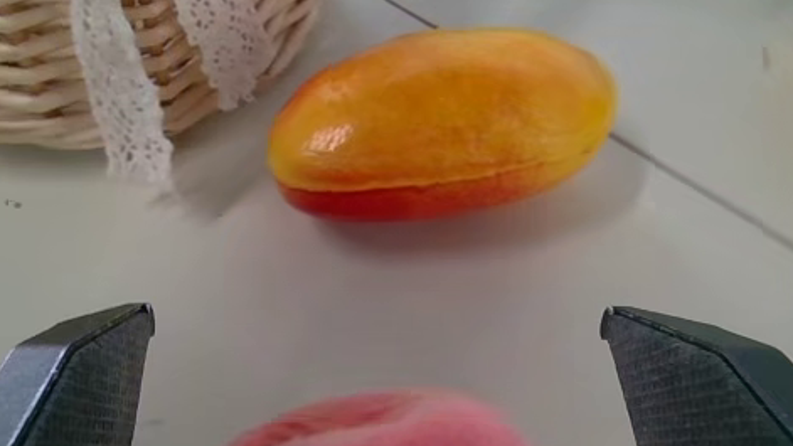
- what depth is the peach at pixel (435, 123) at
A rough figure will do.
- 0.19 metres.
